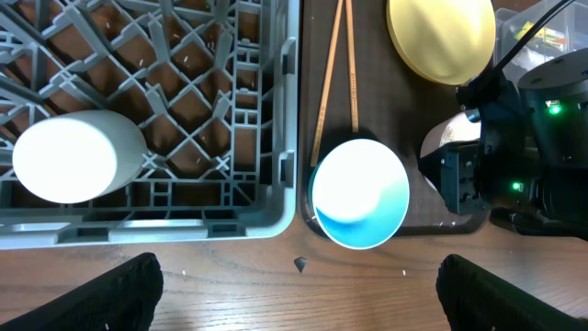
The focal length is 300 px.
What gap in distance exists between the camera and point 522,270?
1.545 feet

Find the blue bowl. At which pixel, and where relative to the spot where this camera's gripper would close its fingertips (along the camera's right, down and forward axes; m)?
(361, 192), offset (0.081, -0.001, 0.272)

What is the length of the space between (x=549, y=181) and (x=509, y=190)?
0.033 metres

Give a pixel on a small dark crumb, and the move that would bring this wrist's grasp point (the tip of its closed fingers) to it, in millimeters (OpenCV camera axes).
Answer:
(300,265), offset (6, 83, 256)

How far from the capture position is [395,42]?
38.3cm

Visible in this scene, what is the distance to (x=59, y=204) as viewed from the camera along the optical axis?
0.267 m

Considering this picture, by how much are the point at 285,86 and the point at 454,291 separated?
20.2 cm

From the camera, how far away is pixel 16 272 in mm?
265

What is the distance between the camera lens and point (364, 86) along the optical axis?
1.248 ft

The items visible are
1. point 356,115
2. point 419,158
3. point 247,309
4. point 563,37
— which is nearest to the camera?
point 247,309

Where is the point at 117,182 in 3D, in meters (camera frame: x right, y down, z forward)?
(-0.129, 0.012, 0.213)

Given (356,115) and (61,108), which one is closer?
(61,108)

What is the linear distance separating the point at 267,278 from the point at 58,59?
0.297 meters

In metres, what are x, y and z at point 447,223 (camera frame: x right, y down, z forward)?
(0.215, 0.082, 0.420)

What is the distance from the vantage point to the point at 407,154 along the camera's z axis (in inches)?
15.73

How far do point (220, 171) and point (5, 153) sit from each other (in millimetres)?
177

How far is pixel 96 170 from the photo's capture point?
0.197 m

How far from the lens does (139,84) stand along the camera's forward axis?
277mm

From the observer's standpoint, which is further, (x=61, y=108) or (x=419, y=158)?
(x=419, y=158)
